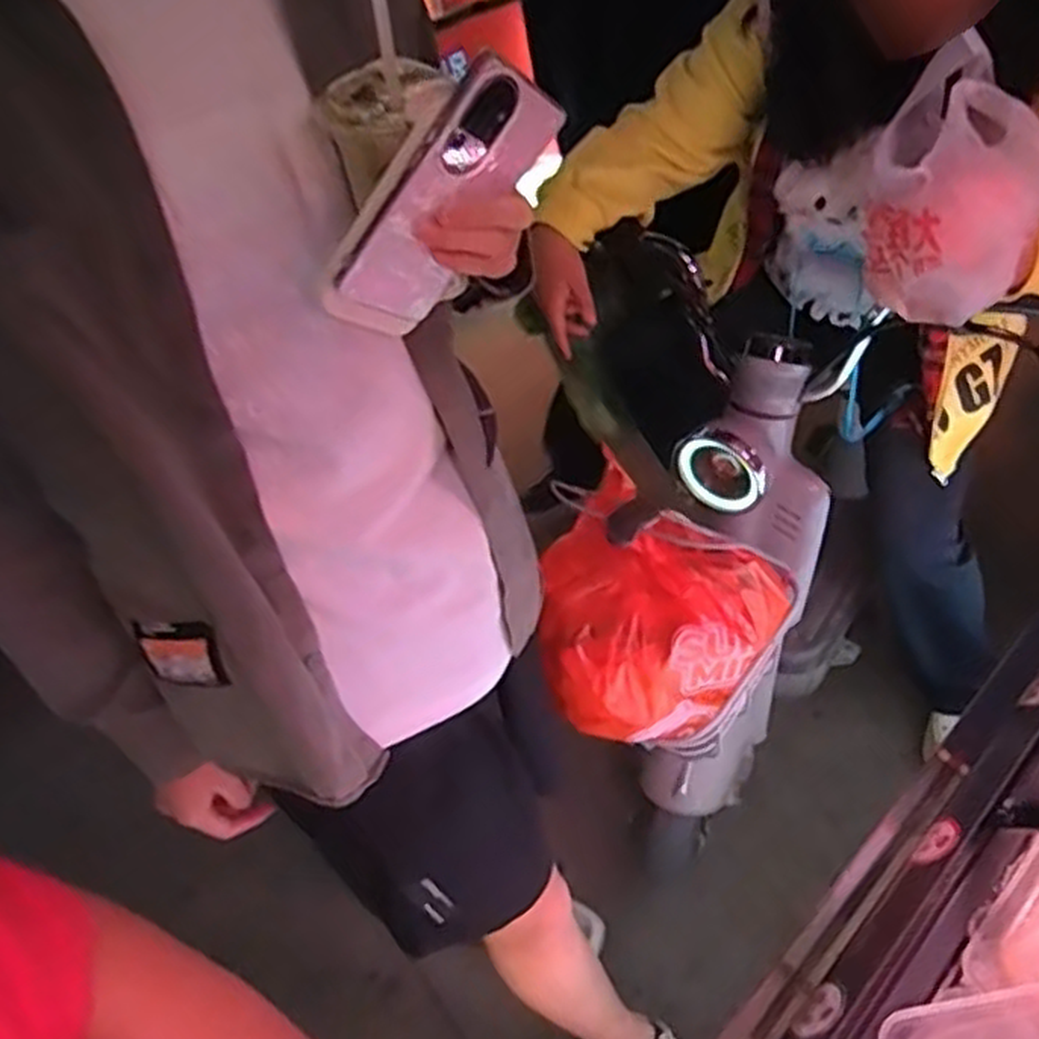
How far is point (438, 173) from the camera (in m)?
0.520
